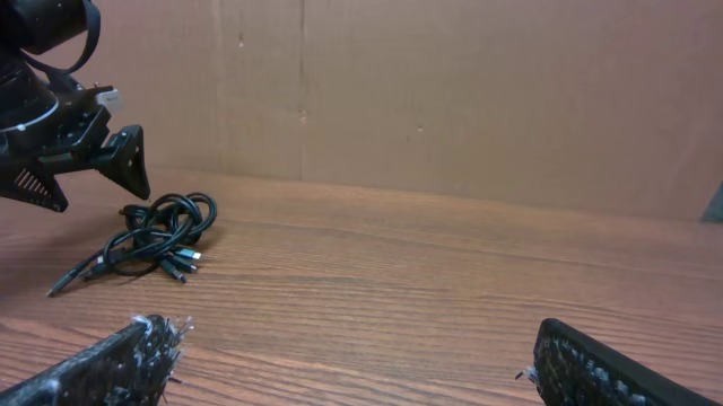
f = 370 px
What's the distance from my viewpoint to pixel (501, 133)?
A) 1695 millimeters B) 575 millimeters C) 335 millimeters D) 987 millimeters

B) 575 millimeters

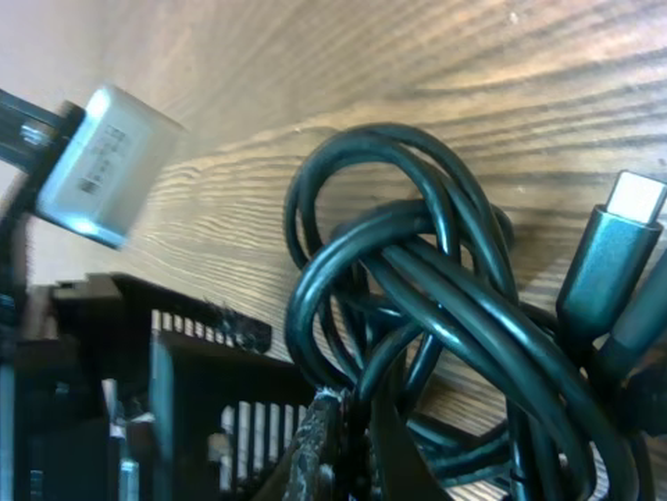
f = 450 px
What's the distance from my viewpoint to pixel (559, 163)?
A) 129 millimeters B) 247 millimeters

A) 129 millimeters

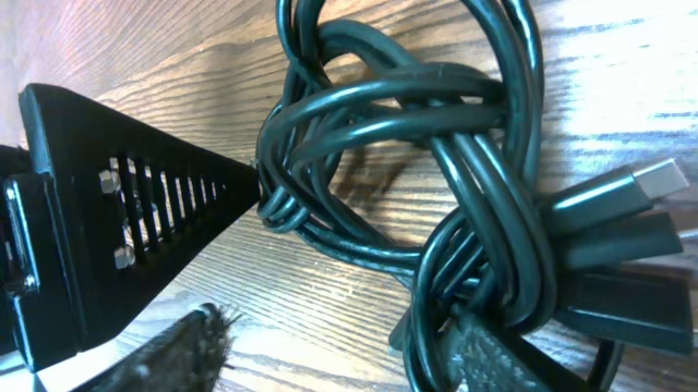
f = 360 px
What's the distance from my viewpoint to pixel (46, 308)?
A) 50 millimeters B) 81 millimeters

B) 81 millimeters

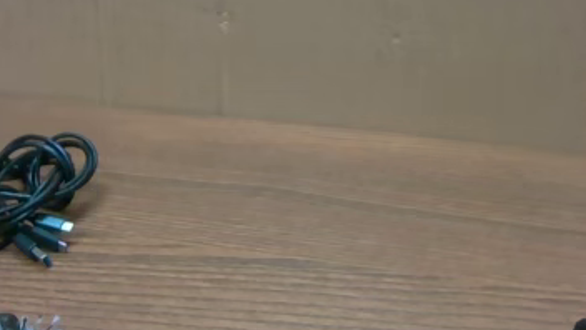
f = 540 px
What's the distance from my viewpoint to pixel (358, 102)?
A) 618 millimeters B) 219 millimeters C) 368 millimeters D) 1038 millimeters

A) 618 millimeters

